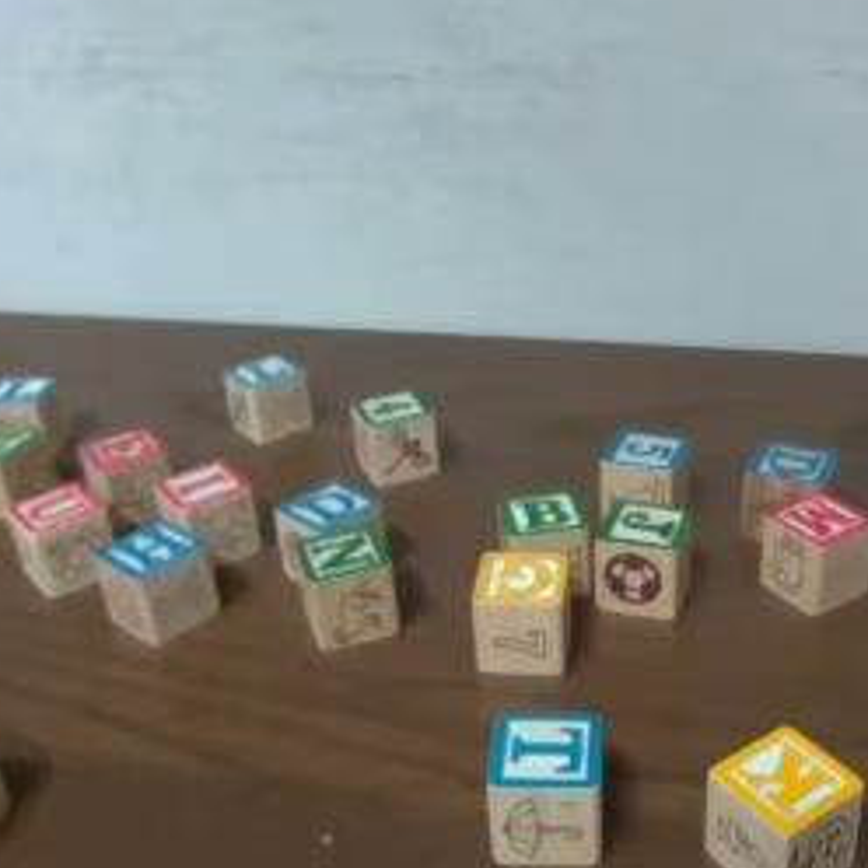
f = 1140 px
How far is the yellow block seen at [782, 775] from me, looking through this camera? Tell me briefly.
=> The range from the camera to the yellow block seen at [782, 775] is 0.299 m.
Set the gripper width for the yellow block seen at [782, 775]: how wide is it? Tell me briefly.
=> Side to side, the width of the yellow block seen at [782, 775] is about 0.027 m.
